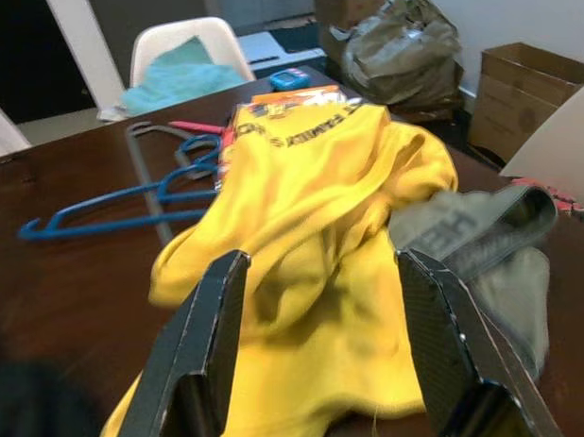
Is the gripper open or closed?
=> Open
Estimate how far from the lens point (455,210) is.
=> 0.288 metres
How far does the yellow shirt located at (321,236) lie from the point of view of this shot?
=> 0.293 metres
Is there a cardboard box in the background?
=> Yes, there is
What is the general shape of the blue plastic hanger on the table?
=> Roughly triangular
